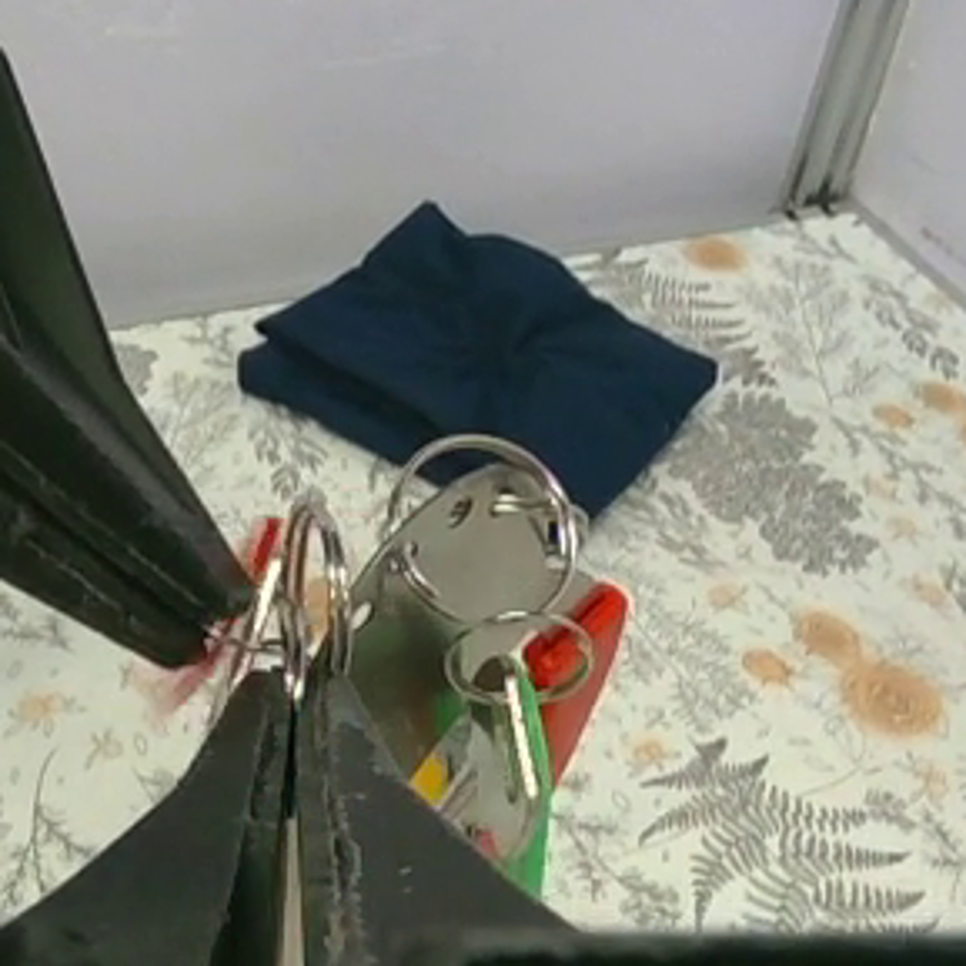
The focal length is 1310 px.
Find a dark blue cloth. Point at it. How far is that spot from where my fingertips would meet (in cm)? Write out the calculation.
Where the fingertips would meet: pixel (300, 696), depth: about 14.9 cm
Dark blue cloth: pixel (462, 332), depth: about 72.0 cm
Forward = object depth - fingertip depth = 72.0 - 14.9 = 57.1 cm
Right of the fingertips: about 8.7 cm
Down from the fingertips: about -12.9 cm
Straight-line distance = sqrt(forward^2 + right^2 + down^2) = sqrt(57.1^2 + 8.7^2 + (-12.9)^2) = 59.2 cm
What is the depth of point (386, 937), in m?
0.076
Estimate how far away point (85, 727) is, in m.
0.567
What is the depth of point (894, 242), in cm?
87.6
